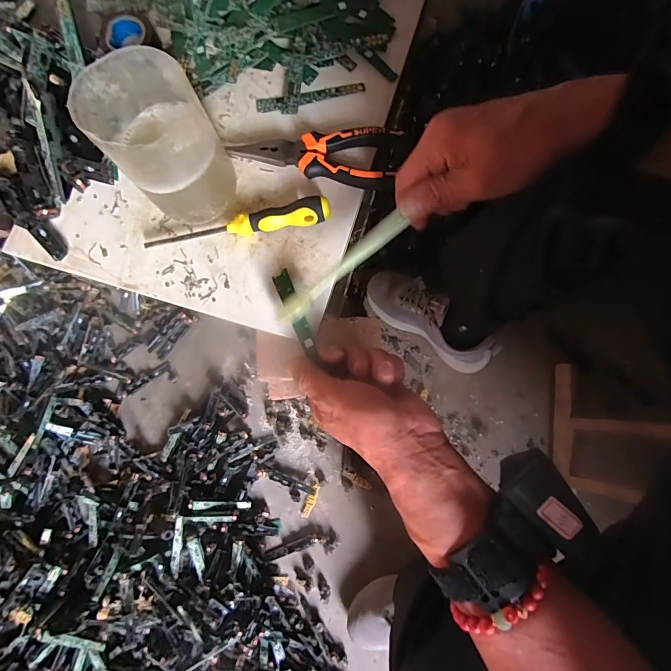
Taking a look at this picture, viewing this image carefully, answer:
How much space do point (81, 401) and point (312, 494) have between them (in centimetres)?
45.5

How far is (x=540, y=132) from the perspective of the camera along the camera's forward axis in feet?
0.757

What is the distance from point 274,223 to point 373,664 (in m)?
0.726

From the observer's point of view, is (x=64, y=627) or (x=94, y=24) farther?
(x=64, y=627)

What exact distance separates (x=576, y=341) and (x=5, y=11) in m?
1.391

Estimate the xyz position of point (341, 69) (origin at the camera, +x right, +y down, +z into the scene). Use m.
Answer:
(0.005, -0.245, 0.351)

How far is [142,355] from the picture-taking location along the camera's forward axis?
0.760m

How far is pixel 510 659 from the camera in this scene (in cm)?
20.6

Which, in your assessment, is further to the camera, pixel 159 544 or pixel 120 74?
pixel 159 544

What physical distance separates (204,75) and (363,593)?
758mm

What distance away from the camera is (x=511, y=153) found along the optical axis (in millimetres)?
238

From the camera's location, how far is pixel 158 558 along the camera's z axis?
0.622m

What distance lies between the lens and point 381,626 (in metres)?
0.591

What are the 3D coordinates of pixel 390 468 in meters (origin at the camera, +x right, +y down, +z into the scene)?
(0.034, 0.082, 0.234)

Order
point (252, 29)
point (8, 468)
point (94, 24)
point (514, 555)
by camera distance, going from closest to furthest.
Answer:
point (514, 555), point (252, 29), point (94, 24), point (8, 468)

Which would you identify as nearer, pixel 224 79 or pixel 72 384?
pixel 224 79

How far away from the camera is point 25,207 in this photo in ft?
1.078

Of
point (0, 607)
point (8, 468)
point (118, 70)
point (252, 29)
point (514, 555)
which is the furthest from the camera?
point (8, 468)

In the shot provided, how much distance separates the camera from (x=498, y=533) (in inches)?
8.82

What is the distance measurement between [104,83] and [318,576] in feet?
2.392

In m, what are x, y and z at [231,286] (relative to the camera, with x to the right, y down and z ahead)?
(-0.088, -0.041, 0.319)

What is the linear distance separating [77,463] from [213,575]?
0.337 metres

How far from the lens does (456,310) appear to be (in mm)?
607
